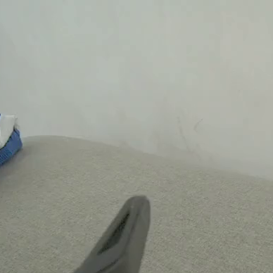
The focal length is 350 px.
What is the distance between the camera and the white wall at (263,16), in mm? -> about 434 mm
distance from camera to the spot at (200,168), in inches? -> about 17.0 in
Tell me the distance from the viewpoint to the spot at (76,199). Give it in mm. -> about 396 mm
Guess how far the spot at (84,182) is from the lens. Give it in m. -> about 0.432 m
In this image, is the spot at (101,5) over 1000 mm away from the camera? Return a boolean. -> false
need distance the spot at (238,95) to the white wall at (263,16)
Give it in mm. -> about 123 mm
